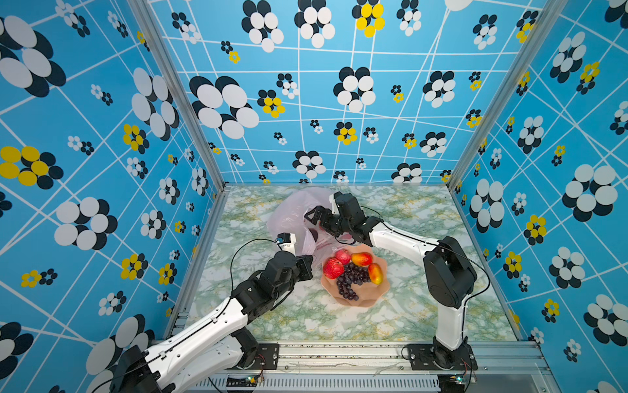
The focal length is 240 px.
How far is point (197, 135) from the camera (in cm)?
101.5
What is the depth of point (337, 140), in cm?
108.0
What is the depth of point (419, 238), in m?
0.573
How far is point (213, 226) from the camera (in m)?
1.098
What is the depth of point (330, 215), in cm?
81.9
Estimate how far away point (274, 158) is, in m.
1.157
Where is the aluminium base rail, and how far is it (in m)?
(336, 368), 0.737 m
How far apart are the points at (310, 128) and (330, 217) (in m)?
0.438
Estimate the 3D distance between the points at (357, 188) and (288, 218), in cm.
44.4
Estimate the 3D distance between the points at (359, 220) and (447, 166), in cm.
71.8
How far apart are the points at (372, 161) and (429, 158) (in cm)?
26.2
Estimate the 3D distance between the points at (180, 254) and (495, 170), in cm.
130.1
